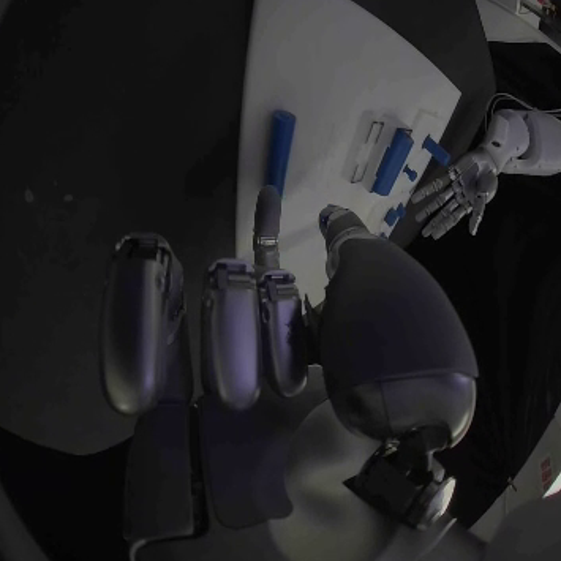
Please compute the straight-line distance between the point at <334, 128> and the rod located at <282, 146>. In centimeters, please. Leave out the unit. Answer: 6.6
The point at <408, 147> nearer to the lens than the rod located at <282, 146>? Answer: no
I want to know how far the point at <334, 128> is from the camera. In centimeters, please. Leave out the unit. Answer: 15.2
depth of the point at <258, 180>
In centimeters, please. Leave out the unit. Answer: 14.7
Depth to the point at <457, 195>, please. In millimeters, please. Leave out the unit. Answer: 320
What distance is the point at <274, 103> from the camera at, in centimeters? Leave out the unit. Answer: 11.2
